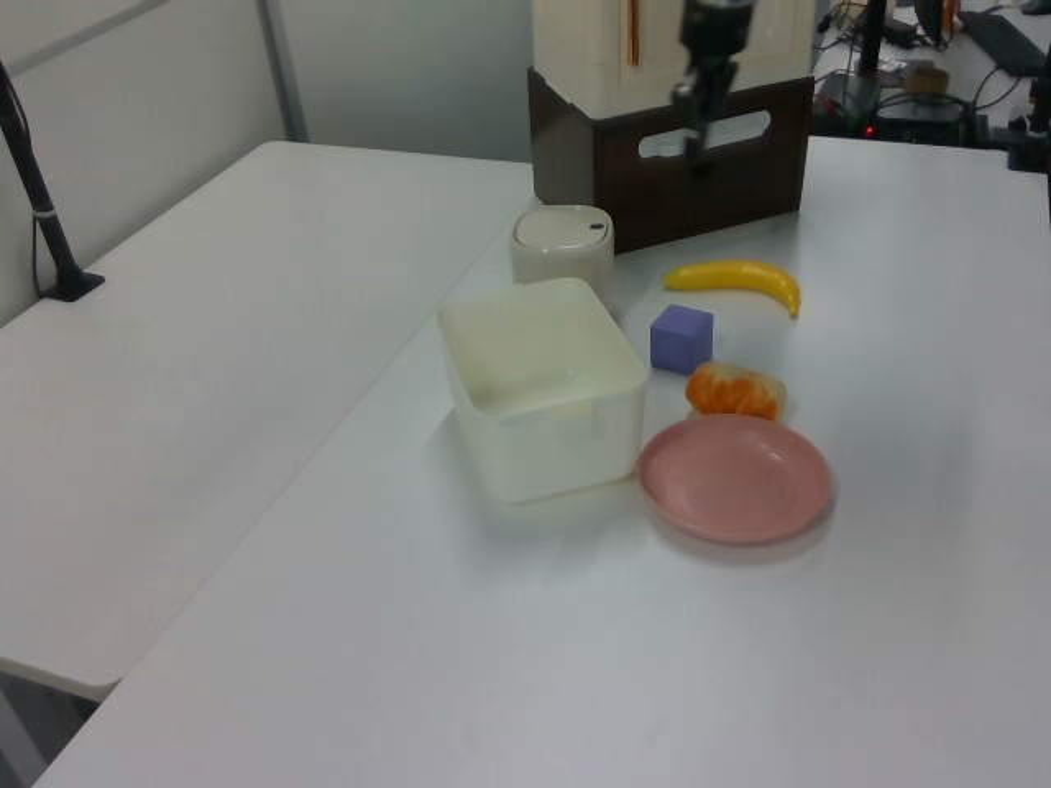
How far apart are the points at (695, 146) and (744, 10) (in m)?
0.159
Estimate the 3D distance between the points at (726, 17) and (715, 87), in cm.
8.4
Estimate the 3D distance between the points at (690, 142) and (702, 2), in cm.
16.1
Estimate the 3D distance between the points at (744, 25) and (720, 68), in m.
0.063
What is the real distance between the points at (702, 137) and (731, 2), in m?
0.165
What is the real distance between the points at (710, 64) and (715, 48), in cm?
2.4
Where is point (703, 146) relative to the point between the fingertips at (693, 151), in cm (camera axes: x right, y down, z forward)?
1.1, -0.4, -0.6
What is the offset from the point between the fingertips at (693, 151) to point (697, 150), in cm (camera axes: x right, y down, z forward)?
0.1, 0.2, -1.5
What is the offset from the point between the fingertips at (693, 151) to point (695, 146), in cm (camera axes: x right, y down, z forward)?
-0.2, 0.0, -2.3
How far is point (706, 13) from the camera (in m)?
1.058
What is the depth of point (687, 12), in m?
1.058
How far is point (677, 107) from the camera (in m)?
1.098
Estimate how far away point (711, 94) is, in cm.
110.4
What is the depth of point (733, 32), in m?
1.049
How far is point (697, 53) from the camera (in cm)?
106.8
